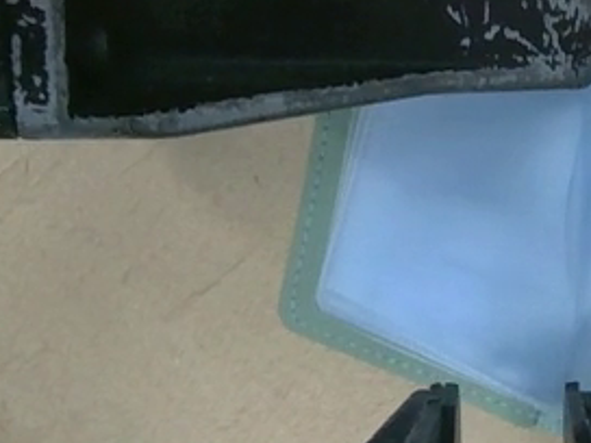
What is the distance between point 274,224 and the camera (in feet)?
0.672

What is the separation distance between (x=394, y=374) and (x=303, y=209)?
0.127 ft

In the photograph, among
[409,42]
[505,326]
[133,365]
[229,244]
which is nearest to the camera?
[409,42]

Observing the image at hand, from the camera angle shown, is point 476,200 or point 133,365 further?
point 133,365

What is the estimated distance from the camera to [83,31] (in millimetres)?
115

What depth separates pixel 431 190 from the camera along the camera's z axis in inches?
7.14

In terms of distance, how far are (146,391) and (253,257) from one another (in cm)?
4.8

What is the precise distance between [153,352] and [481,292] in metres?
0.087

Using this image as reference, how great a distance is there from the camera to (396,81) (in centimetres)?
13.2

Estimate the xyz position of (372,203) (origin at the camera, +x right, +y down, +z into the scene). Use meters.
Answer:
(0.016, -0.004, 0.190)

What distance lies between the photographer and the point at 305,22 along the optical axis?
128 millimetres

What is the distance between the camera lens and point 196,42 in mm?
126

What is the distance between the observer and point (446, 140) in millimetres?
178

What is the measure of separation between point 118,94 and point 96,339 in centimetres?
13.2

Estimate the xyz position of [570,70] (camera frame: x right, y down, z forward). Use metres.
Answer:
(0.042, -0.023, 0.139)

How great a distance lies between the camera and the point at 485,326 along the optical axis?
7.01 inches

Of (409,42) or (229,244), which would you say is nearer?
(409,42)

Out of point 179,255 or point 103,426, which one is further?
point 103,426

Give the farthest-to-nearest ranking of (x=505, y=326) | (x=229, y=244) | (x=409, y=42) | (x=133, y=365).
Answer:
(x=133, y=365) > (x=229, y=244) > (x=505, y=326) > (x=409, y=42)

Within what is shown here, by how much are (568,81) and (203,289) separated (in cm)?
10.6

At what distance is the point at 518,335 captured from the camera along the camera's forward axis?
0.570 feet

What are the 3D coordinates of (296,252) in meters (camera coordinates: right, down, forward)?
(0.001, 0.007, 0.203)

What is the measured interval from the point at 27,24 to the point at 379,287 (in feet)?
0.327
